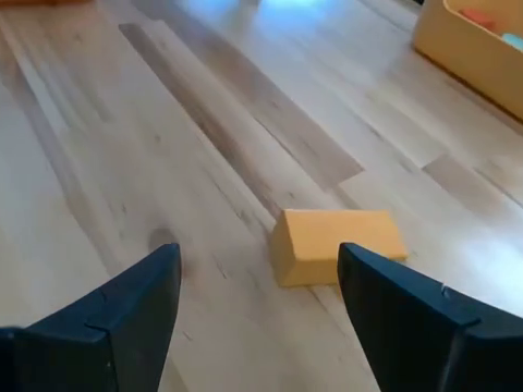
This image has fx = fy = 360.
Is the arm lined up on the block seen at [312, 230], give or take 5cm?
yes
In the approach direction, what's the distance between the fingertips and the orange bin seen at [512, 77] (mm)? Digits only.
238
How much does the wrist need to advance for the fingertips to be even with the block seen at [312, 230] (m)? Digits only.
0.063
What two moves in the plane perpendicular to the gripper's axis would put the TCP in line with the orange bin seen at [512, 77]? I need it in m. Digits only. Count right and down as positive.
(+0.241, -0.045)
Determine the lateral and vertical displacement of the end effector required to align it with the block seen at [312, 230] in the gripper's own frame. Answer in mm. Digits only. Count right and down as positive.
(+29, +21)
